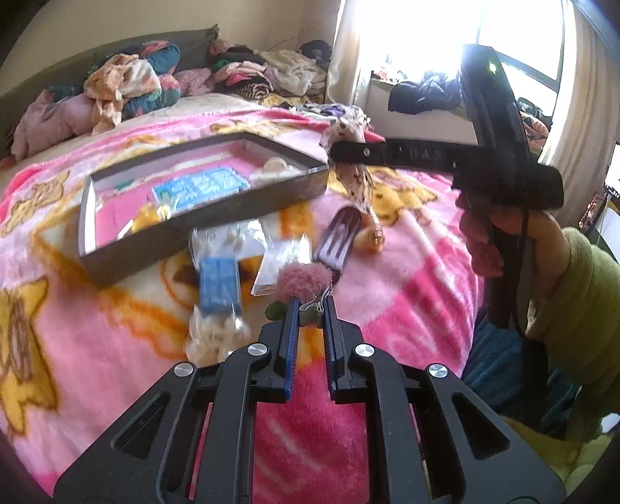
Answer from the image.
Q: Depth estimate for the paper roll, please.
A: not in this picture
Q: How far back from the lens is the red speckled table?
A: not in this picture
Q: How far into the scene is the purple comb clip, counting from the camera?
A: 24.1 centimetres
Q: At which pixel can you see a grey tray, and how far away, in centimetres?
A: <202, 217>, 20.1 centimetres
Q: Find the pink pompom hairpin and give the pixel.
A: <304, 281>
